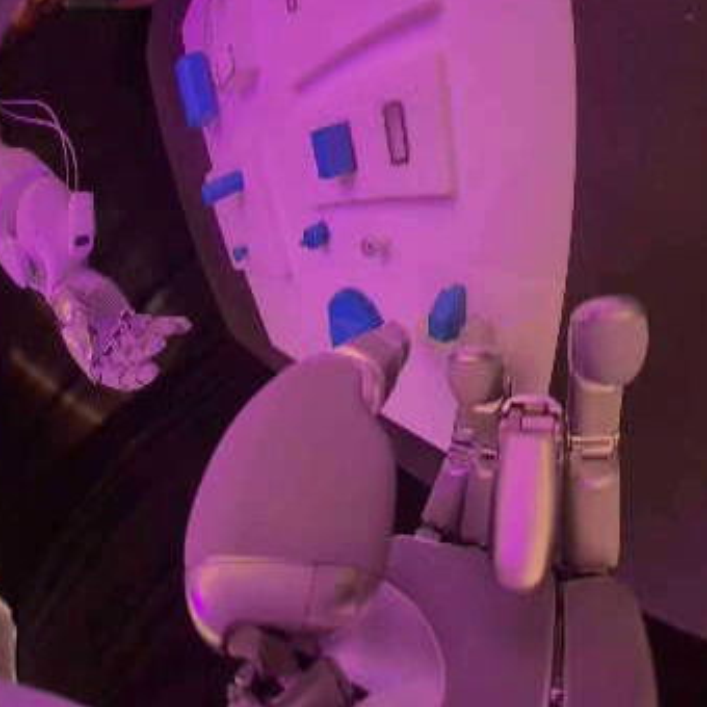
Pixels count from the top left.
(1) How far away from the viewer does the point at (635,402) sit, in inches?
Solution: It's about 3.6 inches away.
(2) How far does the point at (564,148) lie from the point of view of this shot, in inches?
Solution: Somewhere near 3.0 inches.
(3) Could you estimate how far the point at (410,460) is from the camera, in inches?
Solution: Somewhere near 11.3 inches.
